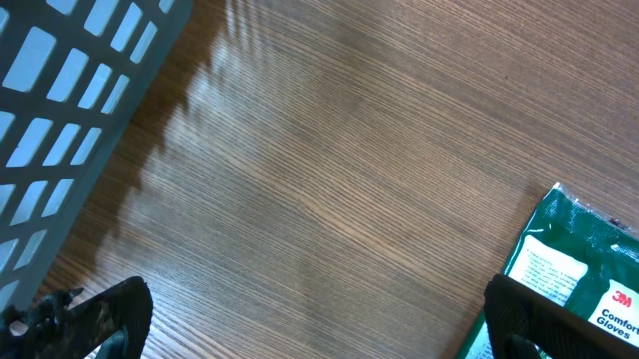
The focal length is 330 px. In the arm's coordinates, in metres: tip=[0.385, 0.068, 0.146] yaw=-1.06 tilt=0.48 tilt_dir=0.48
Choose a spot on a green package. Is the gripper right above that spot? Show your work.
Green package: at (573, 260)
Going straight down, the gripper lands at: (315, 227)
Error right in the picture ≈ 0.203 m
Error up in the picture ≈ -0.024 m
Picture right, in the arm's axes = (cos(yaw), sin(yaw)) = (cos(-1.06), sin(-1.06)) = (0.489, -0.872)
Picture up, in the arm's axes = (-sin(yaw), cos(yaw)) = (0.872, 0.489)
Move = error right * picture right + error up * picture up = 0.203 * (0.489, -0.872) + (-0.024) * (0.872, 0.489) = (0.078, -0.189) m
New position = tip + move = (0.385, 0.068) + (0.078, -0.189) = (0.463, -0.121) m
Distance to move = sqrt(0.078^2 + (-0.189)^2) = 0.204 m
Lined up (within 0.02 m)? 0.204 >= 0.02, so no
